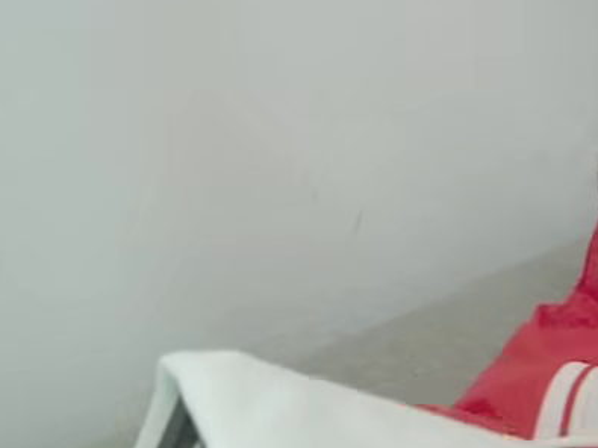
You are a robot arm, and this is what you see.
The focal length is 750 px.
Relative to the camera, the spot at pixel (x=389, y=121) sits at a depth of 563 mm.
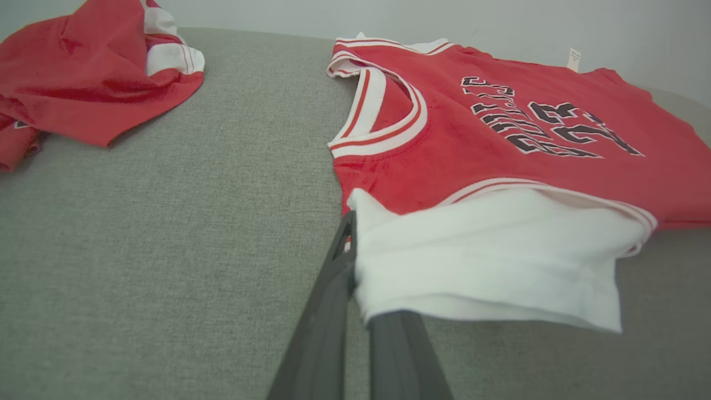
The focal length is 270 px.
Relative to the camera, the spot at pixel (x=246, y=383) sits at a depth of 122 mm.
